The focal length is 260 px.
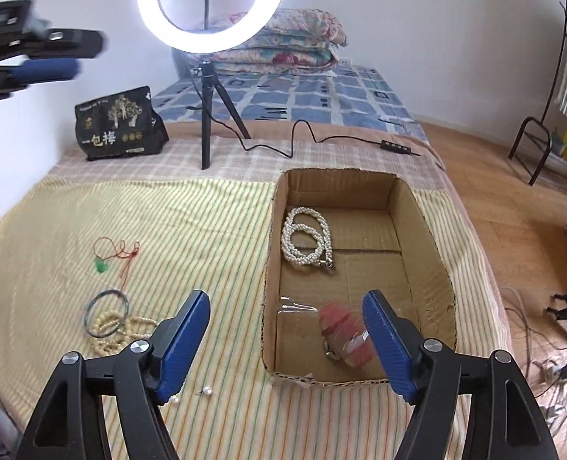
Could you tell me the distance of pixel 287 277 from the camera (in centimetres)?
29.4

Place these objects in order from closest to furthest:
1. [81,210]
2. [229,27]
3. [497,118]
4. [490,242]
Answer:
[229,27], [81,210], [490,242], [497,118]

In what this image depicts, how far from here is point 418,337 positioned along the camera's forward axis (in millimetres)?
76

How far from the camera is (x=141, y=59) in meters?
0.751

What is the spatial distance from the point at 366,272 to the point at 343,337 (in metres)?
0.119

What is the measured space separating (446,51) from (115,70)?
1.743 meters

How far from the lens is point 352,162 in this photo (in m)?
0.468

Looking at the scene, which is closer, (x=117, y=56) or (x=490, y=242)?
(x=117, y=56)

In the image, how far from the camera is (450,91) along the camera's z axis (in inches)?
50.29

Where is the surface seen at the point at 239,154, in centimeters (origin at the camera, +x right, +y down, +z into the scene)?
(-8.6, -14.7, 48.7)

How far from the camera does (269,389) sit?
0.691 ft

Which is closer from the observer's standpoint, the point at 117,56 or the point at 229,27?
the point at 229,27

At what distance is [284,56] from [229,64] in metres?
0.248

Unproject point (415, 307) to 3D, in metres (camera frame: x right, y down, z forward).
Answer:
(0.148, 0.087, 0.256)

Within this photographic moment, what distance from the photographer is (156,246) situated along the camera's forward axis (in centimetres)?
32.6

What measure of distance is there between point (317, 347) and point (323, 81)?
1.034 m

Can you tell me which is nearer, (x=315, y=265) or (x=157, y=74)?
(x=315, y=265)

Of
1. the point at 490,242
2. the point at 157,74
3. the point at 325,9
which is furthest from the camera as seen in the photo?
the point at 325,9

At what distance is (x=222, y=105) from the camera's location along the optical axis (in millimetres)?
716

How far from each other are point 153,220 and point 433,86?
1.748 m

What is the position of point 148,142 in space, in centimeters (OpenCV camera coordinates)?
(-28.9, -18.6, 48.5)

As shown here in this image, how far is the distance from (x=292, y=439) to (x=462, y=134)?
195.0 cm

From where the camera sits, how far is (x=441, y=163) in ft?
1.718
